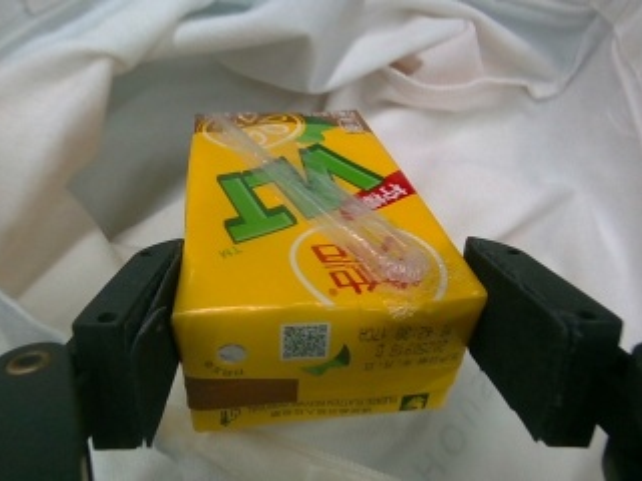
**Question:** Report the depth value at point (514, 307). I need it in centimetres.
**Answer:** 7.6 cm

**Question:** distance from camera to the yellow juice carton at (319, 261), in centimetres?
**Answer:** 8.3 cm

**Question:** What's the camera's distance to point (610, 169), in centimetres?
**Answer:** 20.0 cm

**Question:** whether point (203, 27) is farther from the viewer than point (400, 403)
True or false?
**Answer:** True

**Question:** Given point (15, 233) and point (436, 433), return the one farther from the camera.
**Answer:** Point (436, 433)

